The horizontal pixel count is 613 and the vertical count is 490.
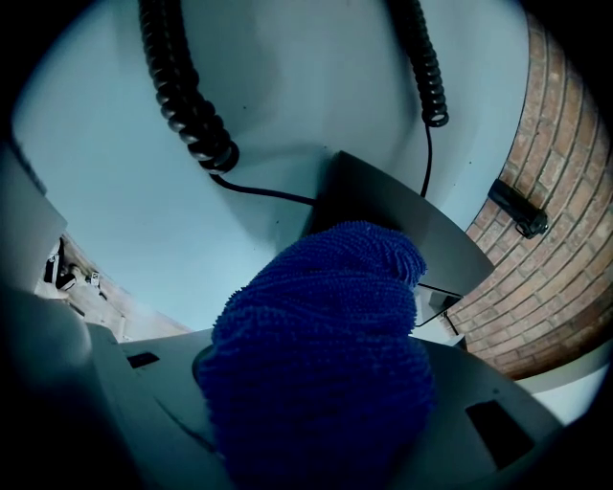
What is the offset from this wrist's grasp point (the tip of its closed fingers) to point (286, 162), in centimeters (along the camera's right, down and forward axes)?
(-0.2, -9.2, -4.3)

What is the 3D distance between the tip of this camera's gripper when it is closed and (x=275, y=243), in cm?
5.6

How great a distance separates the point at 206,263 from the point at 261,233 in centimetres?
4.5

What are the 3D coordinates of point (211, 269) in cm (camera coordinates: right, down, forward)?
(-6.8, 1.8, 9.2)

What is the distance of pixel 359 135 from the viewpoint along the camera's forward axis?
6.4 centimetres

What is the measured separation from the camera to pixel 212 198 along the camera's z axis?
2.48 inches

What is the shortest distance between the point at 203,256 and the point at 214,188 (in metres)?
0.047

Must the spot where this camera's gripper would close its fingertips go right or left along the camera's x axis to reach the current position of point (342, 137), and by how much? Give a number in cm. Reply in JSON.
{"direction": "right", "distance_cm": 2.5}

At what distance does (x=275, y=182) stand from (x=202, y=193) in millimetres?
37

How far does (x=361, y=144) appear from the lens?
6.8 cm

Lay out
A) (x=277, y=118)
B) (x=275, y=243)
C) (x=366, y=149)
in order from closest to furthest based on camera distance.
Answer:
(x=277, y=118), (x=366, y=149), (x=275, y=243)

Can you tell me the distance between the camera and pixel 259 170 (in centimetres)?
6.2

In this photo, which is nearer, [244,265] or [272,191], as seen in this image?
[272,191]

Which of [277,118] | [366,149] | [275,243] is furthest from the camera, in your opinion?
[275,243]

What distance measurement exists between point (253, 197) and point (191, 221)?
3.7 cm

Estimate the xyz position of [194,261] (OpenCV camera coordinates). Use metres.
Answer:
(-0.075, 0.012, 0.082)

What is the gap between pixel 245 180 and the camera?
0.206 feet

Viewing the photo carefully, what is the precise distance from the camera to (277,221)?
85 mm

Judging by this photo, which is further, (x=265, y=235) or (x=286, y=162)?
(x=265, y=235)

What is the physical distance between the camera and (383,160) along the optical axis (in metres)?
0.079

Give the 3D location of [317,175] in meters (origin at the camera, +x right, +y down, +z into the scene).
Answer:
(0.006, -0.037, 0.073)

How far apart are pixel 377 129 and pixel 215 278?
14.7 centimetres

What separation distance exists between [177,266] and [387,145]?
0.519 feet

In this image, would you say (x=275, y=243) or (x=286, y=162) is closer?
(x=286, y=162)

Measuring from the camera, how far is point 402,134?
69 millimetres

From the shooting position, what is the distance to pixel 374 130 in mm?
64
